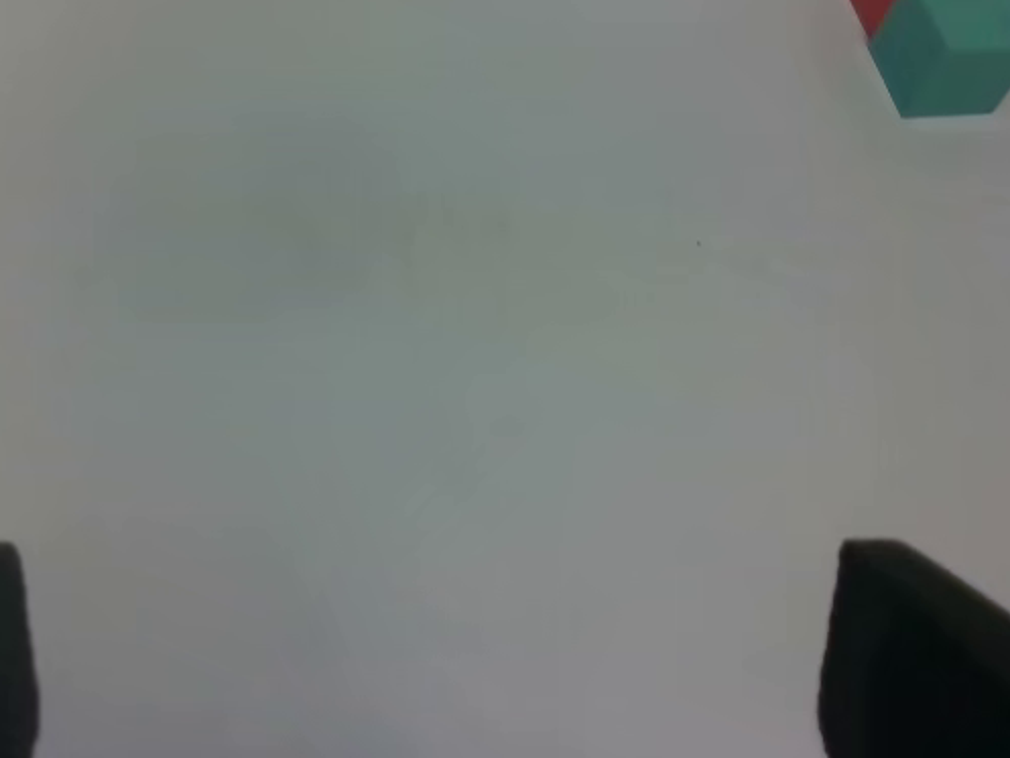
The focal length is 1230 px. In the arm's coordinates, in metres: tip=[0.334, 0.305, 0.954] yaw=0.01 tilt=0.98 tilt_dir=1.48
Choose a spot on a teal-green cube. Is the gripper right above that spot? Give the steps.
Teal-green cube: pixel (958, 39)
Where the gripper would land: below the picture
Error right in the picture ≈ 0.230 m
Error up in the picture ≈ 0.279 m
Picture right, in the arm's axes = (cos(yaw), sin(yaw)) = (cos(0.01), sin(0.01)) = (1.000, 0.010)
Picture up, in the arm's axes = (-sin(yaw), cos(yaw)) = (-0.010, 1.000)
Move = error right · picture right + error up · picture up = 0.230 · (1.000, 0.010) + 0.279 · (-0.010, 1.000) = (0.227, 0.281) m
Goal = tip + move = (0.334, 0.305) + (0.227, 0.281) = (0.561, 0.586) m
Length of the move = √(0.227² + 0.281²) = 0.361 m
Lined up (within 0.02 m)? 0.361 ≥ 0.02, so no
